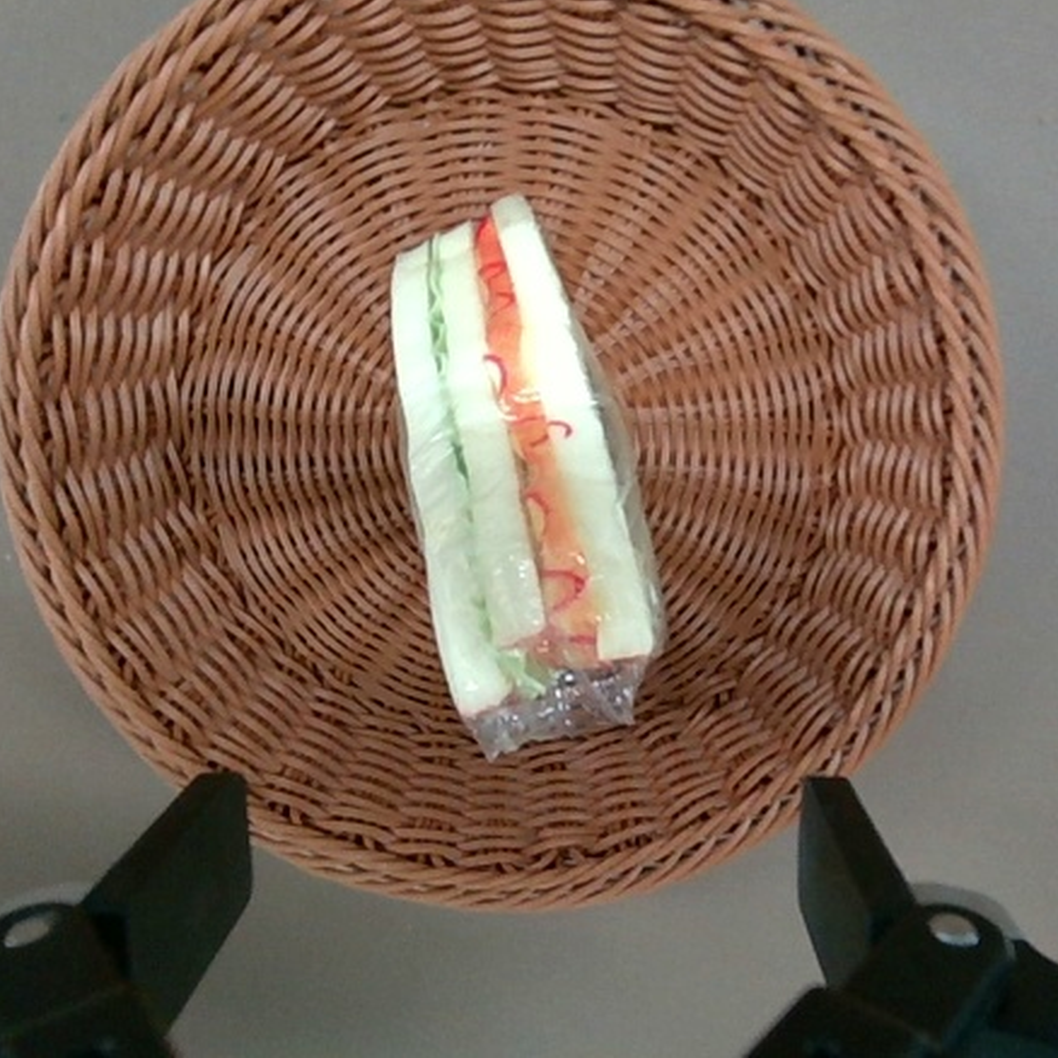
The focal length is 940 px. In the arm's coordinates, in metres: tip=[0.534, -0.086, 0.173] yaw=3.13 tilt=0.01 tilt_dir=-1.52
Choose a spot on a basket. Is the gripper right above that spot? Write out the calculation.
Basket: pixel (136, 286)
Where the gripper would land: (544, 700)
Gap right in the picture ≈ -0.127 m
Gap up in the picture ≈ 0.095 m
Picture right, in the arm's axes = (cos(yaw), sin(yaw)) = (cos(3.13), sin(3.13)) = (-1.000, 0.012)
Picture up, in the arm's axes = (-sin(yaw), cos(yaw)) = (-0.012, -1.000)
Move = gap right * picture right + gap up * picture up = -0.127 * (-1.000, 0.012) + 0.095 * (-0.012, -1.000) = (0.126, -0.097) m
New position = tip + move = (0.534, -0.086) + (0.126, -0.097) = (0.660, -0.183) m
Length of the move = sqrt(0.126^2 + (-0.097)^2) = 0.159 m
Lined up (within 0.02 m)? 0.159 >= 0.02, so no
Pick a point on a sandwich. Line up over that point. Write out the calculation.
Sandwich: pixel (518, 481)
Where the gripper would land: (544, 700)
Gap right in the picture ≈ -0.007 m
Gap up in the picture ≈ 0.044 m
Picture right, in the arm's axes = (cos(yaw), sin(yaw)) = (cos(3.13), sin(3.13)) = (-1.000, 0.012)
Picture up, in the arm's axes = (-sin(yaw), cos(yaw)) = (-0.012, -1.000)
Move = gap right * picture right + gap up * picture up = -0.007 * (-1.000, 0.012) + 0.044 * (-0.012, -1.000) = (0.006, -0.044) m
New position = tip + move = (0.534, -0.086) + (0.006, -0.044) = (0.540, -0.130) m
Length of the move = sqrt(0.006^2 + (-0.044)^2) = 0.044 m
Lined up before moving (within 0.02 m)? 0.044 >= 0.02, so no
